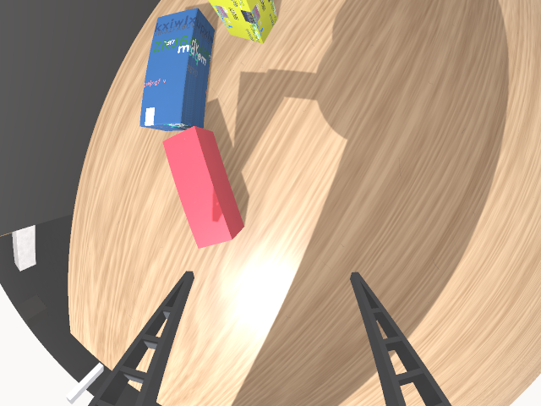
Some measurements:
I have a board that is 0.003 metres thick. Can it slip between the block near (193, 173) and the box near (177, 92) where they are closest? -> Yes.
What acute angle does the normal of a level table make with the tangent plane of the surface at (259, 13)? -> 0 deg.
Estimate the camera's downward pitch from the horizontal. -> 77 deg.
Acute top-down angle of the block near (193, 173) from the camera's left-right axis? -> 72 deg.
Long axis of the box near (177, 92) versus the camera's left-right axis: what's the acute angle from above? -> 86 deg.
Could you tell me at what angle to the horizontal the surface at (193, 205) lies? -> 0 deg.
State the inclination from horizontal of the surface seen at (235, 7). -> 90 deg.
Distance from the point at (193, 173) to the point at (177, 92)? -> 0.059 metres.
